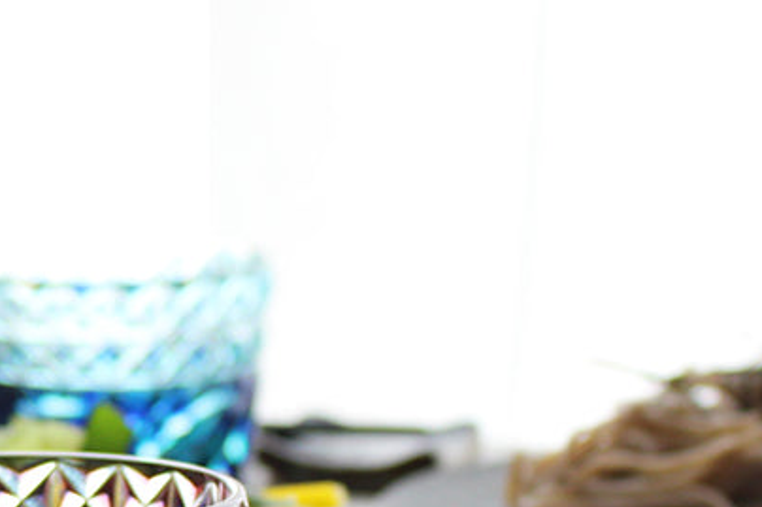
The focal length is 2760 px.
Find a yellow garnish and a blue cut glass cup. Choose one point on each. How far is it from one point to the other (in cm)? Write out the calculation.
Yellow garnish: at (308, 494), depth ≈ 70.1 cm
Blue cut glass cup: at (127, 355), depth ≈ 73.7 cm
Difference across the image ≈ 5.9 cm
Depth difference = 73.7 - 70.1 = 3.6 cm
Distance = √(difference across the image² + depth difference²) = √(5.9² + 3.6²) = 6.9 cm
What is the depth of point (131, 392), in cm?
74.0
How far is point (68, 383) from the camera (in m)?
0.743
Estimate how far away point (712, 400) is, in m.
0.784
